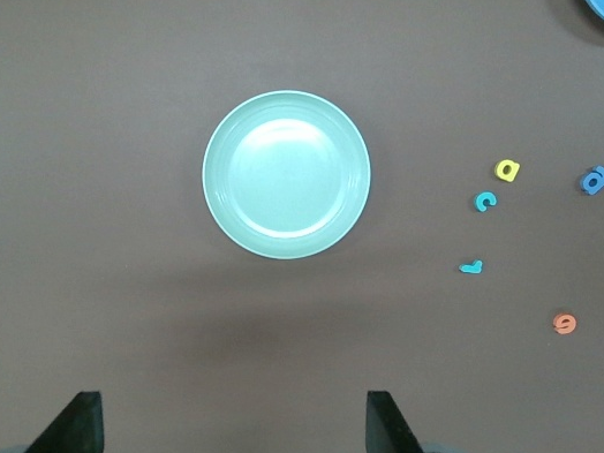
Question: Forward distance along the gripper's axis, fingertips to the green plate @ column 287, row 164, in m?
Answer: 0.390

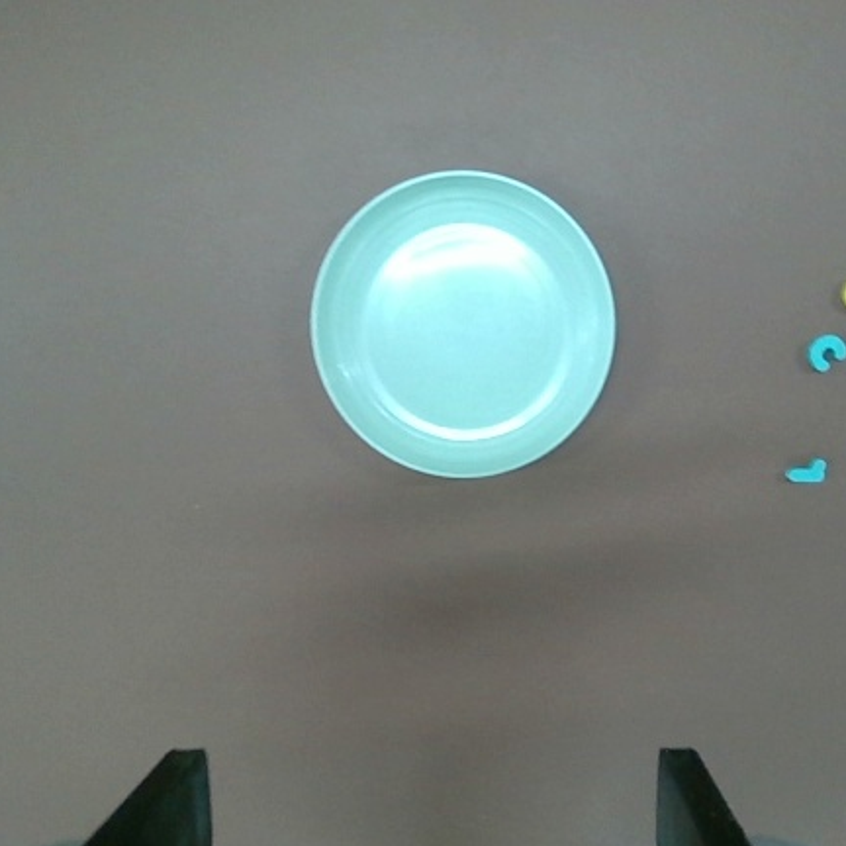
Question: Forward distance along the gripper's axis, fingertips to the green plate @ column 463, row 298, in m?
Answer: 0.360

